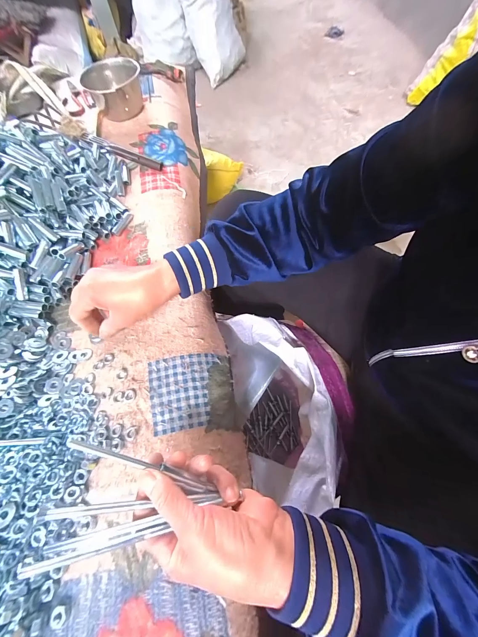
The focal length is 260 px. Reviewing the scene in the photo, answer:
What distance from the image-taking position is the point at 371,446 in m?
0.44

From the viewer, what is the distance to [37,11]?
1.45 meters

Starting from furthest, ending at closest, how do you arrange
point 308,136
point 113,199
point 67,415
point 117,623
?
point 308,136 → point 113,199 → point 67,415 → point 117,623

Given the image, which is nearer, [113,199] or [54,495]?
[54,495]

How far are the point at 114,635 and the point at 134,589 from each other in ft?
0.10

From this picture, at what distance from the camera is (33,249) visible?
0.36 m

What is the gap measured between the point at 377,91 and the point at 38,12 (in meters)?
2.00

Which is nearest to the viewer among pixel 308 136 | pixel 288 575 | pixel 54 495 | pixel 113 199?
pixel 288 575

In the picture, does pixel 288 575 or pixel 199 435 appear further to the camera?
pixel 199 435

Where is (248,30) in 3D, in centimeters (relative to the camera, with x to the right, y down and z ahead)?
(6.8, -217.2, 192.6)

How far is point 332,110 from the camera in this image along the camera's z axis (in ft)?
4.78

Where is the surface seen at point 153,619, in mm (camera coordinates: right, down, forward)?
(-72, 253, 214)

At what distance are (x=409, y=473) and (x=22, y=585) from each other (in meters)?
0.49

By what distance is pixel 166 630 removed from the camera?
211 millimetres

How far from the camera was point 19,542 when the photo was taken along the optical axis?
233mm

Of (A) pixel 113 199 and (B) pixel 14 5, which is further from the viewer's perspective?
(B) pixel 14 5

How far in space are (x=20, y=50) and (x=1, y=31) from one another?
0.497ft

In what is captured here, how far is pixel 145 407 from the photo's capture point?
0.957 feet

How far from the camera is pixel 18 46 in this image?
1515 mm

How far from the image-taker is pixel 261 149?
1.36 m

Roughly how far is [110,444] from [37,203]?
14.03 inches

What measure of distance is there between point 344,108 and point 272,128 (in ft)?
1.51

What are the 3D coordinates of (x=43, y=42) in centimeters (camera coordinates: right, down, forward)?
(-116.0, -164.1, 151.9)
